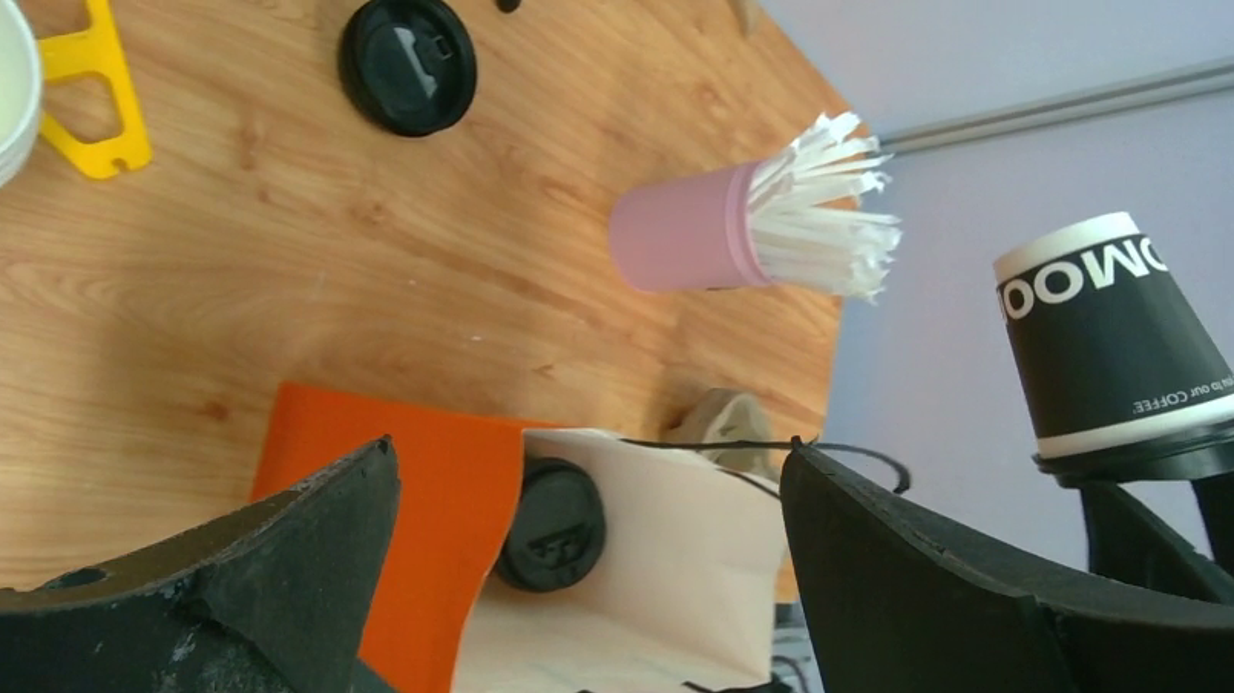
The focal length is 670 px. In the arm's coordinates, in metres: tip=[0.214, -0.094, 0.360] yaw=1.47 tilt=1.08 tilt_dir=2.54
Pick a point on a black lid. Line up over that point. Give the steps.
Black lid: at (405, 42)
Where the gripper would land: (205, 394)
Gap right in the image ≈ 0.110 m
Gap up in the image ≈ 0.244 m
Image right, in the arm's axes = (cos(yaw), sin(yaw)) = (cos(1.47), sin(1.47)) = (0.101, 0.995)
Image up, in the arm's axes = (-sin(yaw), cos(yaw)) = (-0.995, 0.101)
Move = gap right × image right + gap up × image up = 0.110 × (0.101, 0.995) + 0.244 × (-0.995, 0.101) = (-0.232, 0.134) m
New position = tip + move = (0.214, -0.094) + (-0.232, 0.134) = (-0.018, 0.040) m
Distance to move = √((-0.232)² + 0.134²) = 0.268 m
Lined up already (within 0.02 m)? 0.268 ≥ 0.02, so no
